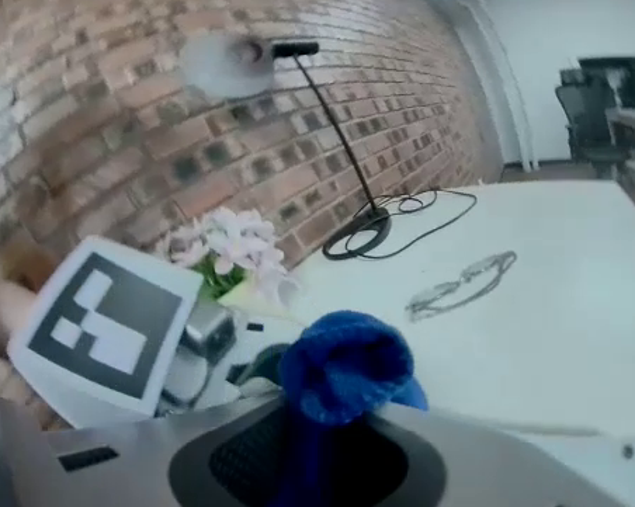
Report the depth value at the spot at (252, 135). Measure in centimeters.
About 41.8 cm from the camera.
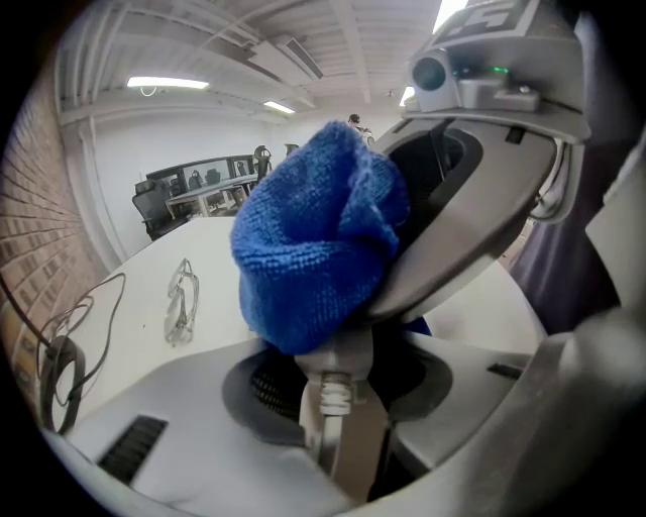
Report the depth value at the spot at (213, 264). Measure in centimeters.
About 19.6 cm from the camera.
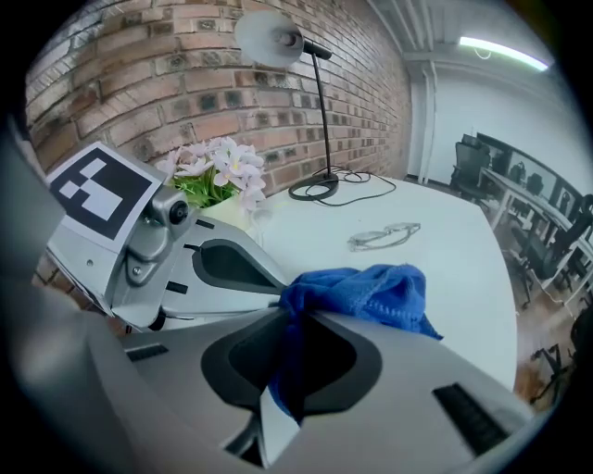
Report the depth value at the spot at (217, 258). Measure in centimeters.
About 11.3 cm from the camera.
